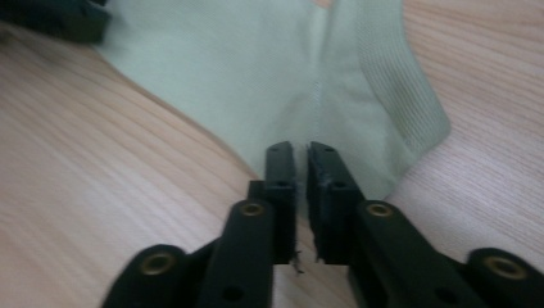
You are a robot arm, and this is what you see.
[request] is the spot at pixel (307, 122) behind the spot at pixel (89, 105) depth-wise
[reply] No
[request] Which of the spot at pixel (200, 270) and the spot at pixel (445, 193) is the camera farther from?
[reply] The spot at pixel (445, 193)
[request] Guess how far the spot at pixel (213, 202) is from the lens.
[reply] Around 12.2 centimeters
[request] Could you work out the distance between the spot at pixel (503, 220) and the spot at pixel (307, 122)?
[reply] Around 8.3 centimeters
